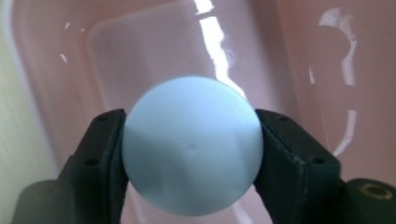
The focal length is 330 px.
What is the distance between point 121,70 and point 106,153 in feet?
0.565

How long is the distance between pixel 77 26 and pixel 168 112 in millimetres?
166

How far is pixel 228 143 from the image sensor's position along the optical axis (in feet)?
0.301

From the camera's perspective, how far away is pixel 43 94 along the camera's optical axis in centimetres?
12.3

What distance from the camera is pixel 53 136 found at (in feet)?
0.395

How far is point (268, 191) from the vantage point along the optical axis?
91 mm

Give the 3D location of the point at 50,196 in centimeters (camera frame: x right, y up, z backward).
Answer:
(-3.0, -1.7, -6.4)

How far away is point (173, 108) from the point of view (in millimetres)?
90

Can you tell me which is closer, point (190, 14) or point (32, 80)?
point (32, 80)

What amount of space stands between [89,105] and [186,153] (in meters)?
0.169

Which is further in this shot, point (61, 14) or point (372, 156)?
point (372, 156)

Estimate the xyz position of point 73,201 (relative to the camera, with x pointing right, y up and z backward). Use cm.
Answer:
(-2.5, -1.8, -6.3)

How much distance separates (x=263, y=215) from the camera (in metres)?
0.272

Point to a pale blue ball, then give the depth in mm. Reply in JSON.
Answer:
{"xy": [192, 145], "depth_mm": 90}

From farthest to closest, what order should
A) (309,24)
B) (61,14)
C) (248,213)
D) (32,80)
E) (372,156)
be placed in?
1. (248,213)
2. (309,24)
3. (372,156)
4. (61,14)
5. (32,80)

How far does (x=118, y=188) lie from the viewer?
84 millimetres

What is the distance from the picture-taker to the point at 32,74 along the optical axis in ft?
0.388

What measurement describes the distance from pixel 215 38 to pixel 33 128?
153 millimetres
